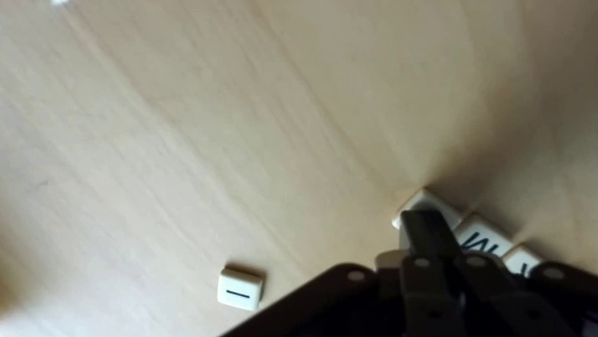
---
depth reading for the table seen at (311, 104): 0.157 m
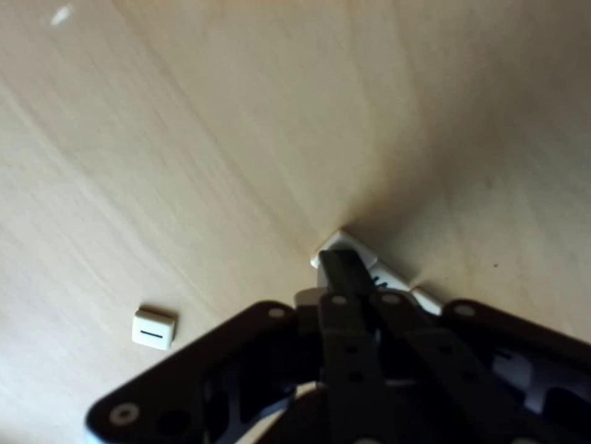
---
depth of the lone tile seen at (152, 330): 0.201 m
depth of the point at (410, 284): 0.179 m
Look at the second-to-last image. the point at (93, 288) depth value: 0.237 m
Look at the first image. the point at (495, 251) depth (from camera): 0.166 m
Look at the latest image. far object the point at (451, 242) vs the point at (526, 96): the point at (451, 242)
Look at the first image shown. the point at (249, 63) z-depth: 0.155 m
